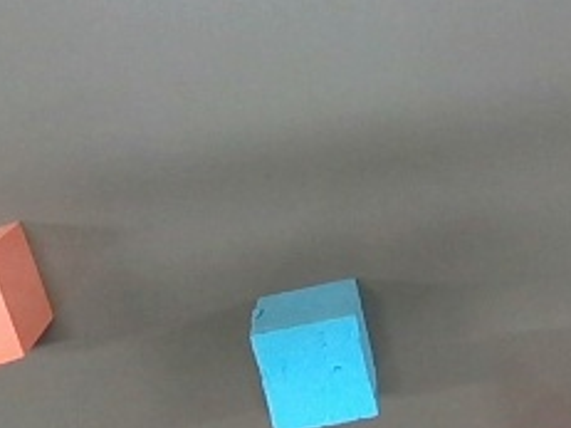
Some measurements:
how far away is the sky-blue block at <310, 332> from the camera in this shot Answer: 19.8 in
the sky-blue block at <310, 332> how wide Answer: 2.3 in
